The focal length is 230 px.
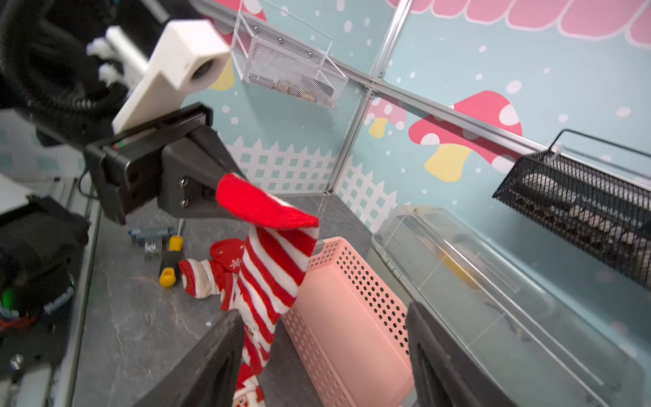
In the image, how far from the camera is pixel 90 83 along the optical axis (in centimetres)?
17.1

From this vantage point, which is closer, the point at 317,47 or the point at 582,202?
the point at 582,202

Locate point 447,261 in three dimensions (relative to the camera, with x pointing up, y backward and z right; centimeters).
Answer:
(-11.5, -43.5, 24.3)

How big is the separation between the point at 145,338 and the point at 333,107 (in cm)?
58.9

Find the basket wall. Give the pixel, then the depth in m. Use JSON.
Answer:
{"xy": [352, 316], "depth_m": 0.494}

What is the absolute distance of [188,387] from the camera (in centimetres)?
6.1

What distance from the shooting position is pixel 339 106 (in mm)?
819

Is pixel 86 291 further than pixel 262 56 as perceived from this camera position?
No

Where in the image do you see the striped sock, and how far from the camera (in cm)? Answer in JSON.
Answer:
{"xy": [275, 275], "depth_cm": 16.8}

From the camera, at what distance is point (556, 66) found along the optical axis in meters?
0.485

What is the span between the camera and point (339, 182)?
3.261 ft

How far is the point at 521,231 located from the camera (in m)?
0.532

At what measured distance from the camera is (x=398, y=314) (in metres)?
0.470

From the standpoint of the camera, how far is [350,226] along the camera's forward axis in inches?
31.33

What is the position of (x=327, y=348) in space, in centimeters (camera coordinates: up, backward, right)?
(-26.0, -41.9, 1.3)

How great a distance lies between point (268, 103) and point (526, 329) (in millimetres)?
722

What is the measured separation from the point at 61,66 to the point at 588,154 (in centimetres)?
77.3

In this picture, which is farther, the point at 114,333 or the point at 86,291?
the point at 86,291

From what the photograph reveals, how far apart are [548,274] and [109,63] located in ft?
2.554

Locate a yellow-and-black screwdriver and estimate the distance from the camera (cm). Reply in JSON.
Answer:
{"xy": [169, 264], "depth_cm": 41.2}
